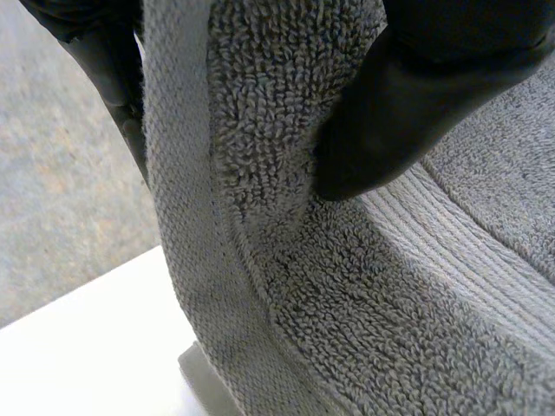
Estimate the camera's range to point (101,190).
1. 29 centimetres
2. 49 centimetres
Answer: 2
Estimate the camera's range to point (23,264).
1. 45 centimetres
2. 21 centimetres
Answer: 1
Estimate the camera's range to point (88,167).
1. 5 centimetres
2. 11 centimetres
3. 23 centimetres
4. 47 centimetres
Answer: 4
